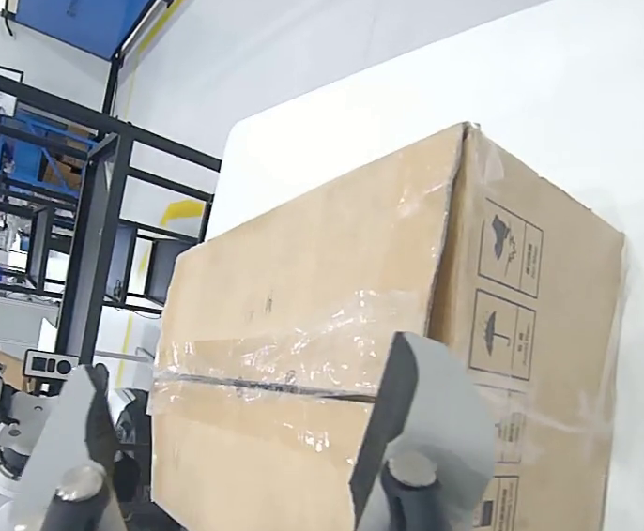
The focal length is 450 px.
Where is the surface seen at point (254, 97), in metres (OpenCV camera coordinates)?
(-0.308, -0.741, 2.121)

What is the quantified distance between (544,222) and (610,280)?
7.6 centimetres

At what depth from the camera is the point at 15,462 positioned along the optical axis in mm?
422

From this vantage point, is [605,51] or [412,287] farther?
[605,51]

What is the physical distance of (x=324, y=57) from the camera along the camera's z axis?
69.23 inches

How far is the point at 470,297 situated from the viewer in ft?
0.648

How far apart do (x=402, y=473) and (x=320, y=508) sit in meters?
0.161

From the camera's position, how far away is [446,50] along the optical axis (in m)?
0.445

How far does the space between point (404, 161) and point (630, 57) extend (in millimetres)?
200

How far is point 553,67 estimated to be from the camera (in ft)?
1.187

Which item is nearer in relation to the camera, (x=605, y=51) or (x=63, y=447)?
(x=63, y=447)

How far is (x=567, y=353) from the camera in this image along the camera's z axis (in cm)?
24.4

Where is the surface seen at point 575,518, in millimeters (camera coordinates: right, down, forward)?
(136, 135, 240)

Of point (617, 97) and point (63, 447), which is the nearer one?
point (63, 447)

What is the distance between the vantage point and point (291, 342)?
0.258m

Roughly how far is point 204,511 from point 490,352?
224mm

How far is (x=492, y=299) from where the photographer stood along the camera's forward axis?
0.207 metres
